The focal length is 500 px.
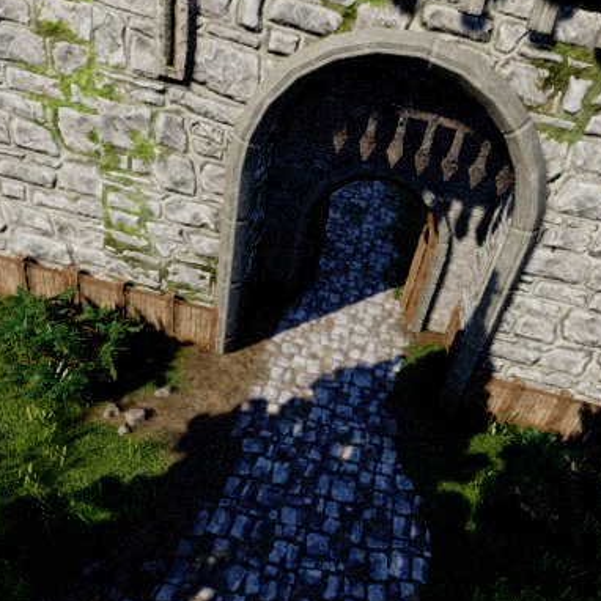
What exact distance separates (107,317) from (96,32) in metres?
4.92

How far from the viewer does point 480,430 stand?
10.1 metres

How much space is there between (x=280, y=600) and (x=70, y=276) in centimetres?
717

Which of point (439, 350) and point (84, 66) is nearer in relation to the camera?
point (84, 66)

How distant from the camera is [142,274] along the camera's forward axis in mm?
10508

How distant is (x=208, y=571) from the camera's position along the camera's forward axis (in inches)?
288

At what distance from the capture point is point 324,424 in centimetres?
971

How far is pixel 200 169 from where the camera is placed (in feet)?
29.5

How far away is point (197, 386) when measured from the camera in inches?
397

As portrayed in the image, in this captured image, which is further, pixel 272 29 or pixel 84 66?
pixel 84 66

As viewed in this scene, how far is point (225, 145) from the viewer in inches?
340

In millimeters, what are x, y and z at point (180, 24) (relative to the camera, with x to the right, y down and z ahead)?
(-1744, -4119, 7659)

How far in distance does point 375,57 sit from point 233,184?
124 inches

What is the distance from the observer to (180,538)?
7650 millimetres

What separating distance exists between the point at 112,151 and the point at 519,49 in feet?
22.6

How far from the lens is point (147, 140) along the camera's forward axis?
352 inches

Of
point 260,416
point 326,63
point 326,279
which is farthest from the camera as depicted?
point 326,279

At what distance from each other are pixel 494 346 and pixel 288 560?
5.30 m

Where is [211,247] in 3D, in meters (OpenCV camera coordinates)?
(-1.62, -1.01, 9.81)

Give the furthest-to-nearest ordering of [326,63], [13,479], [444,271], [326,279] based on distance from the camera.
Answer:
[326,279], [444,271], [13,479], [326,63]

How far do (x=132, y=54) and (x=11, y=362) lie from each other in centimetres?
588

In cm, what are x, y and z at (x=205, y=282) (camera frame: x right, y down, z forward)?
(-181, -37, 1027)

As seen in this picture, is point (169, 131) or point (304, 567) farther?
point (169, 131)
